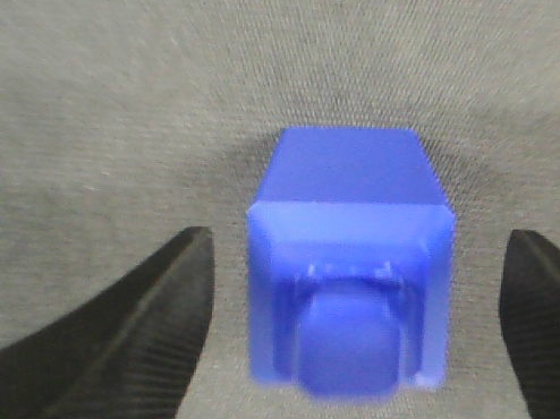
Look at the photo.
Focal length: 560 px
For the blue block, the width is 4.5 centimetres.
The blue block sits 12.2 centimetres from the camera.
